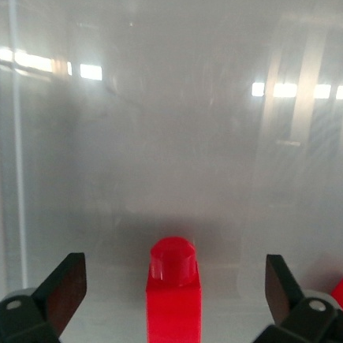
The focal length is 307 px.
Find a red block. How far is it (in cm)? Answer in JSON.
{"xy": [174, 296], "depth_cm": 16.8}
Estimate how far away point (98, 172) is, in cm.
18.9
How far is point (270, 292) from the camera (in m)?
0.139
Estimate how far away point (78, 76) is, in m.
0.177
